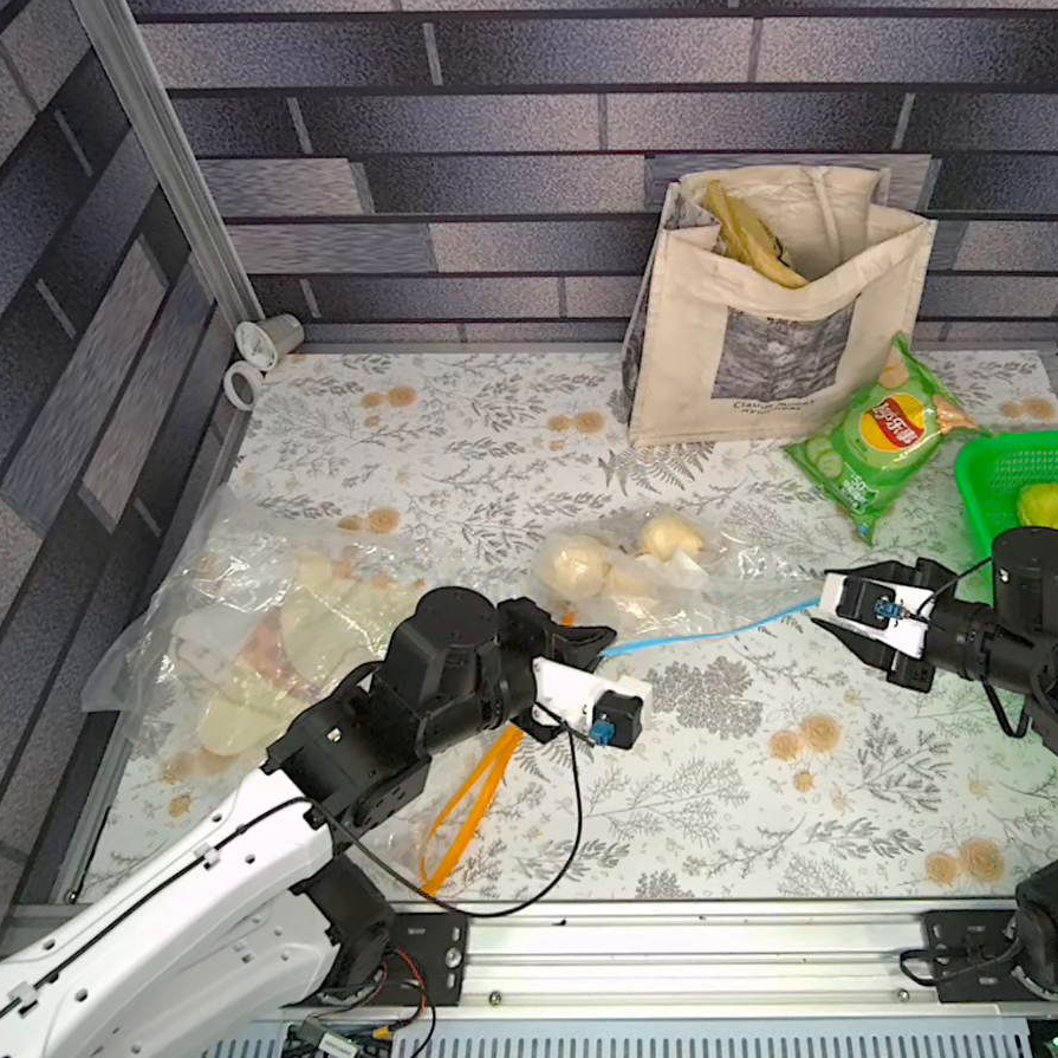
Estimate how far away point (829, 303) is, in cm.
91.1
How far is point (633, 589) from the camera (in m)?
0.908
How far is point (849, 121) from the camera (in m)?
1.014
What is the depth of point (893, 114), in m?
1.009
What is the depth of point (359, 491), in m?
1.084
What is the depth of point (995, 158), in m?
1.051
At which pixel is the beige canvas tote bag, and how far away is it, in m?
(759, 303), 0.911 m
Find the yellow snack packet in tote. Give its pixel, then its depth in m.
(745, 233), 0.969 m
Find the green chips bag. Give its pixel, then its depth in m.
(861, 460), 1.014 m
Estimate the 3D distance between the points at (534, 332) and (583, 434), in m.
0.209
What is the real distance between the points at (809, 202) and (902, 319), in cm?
18.3
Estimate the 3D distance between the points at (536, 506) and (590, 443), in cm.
11.8
